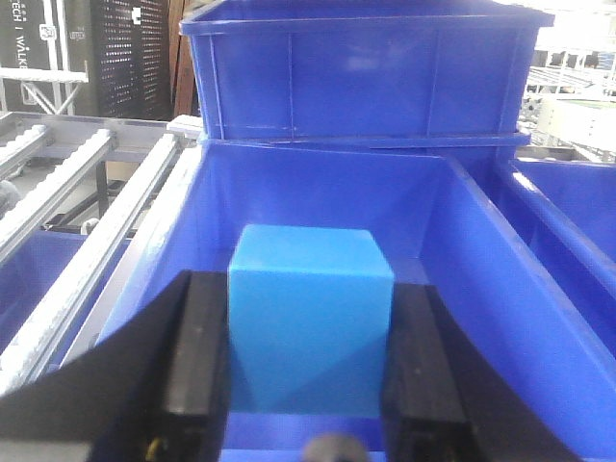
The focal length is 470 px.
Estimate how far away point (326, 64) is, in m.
0.621
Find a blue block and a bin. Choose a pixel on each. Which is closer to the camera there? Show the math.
Blue block: at (310, 328), depth ~ 10.2 cm
Bin: at (481, 279), depth ~ 51.0 cm
Compare the depths: 10.2 < 51.0
Answer: blue block
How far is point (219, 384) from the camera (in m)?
0.087
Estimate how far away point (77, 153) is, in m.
0.981
